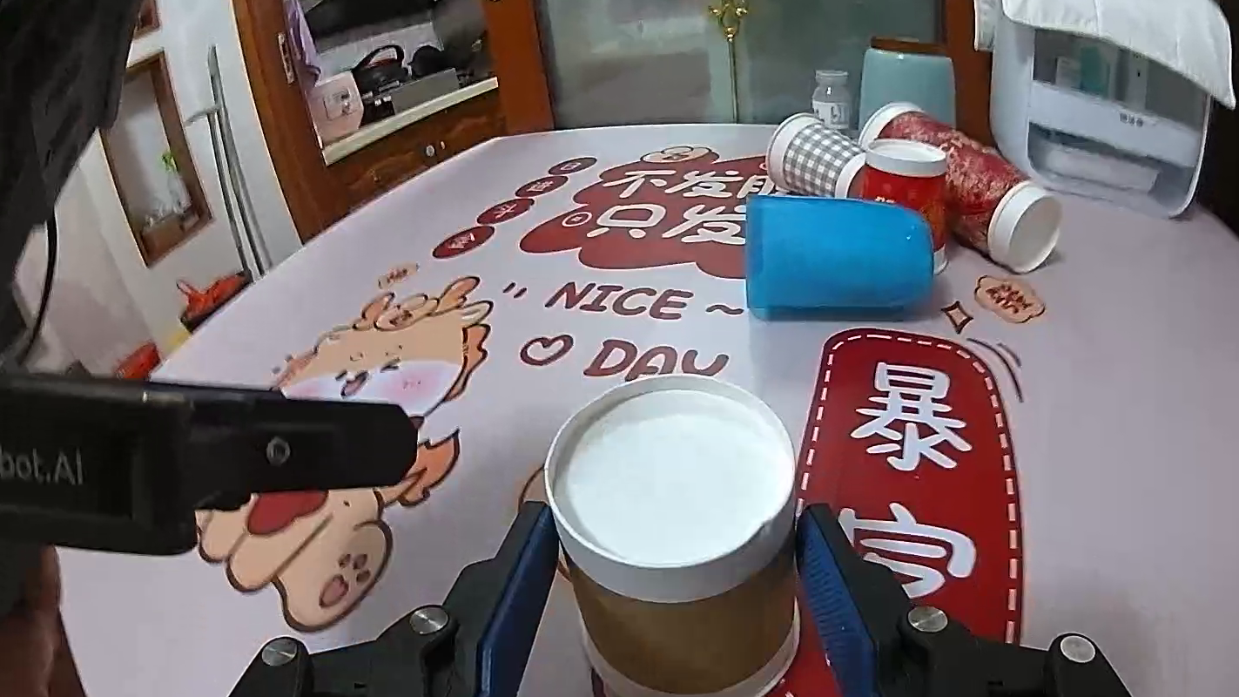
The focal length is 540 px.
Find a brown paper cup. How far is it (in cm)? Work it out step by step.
Pixel: (670, 481)
Edges: (566, 551), (790, 545)
Apparent size = sqrt((790 - 566)^2 + (551 - 545)^2) = 224 px
Real size: about 4.6 cm
Depth = focal length * real size / apparent size = 540 * 4.6 / 224 = 11.1 cm
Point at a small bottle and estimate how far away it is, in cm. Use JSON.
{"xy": [829, 99], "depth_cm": 56.0}
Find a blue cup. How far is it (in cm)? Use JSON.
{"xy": [819, 257], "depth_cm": 26.4}
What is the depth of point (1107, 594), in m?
0.144
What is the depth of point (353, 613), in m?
0.175
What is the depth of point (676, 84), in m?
0.727
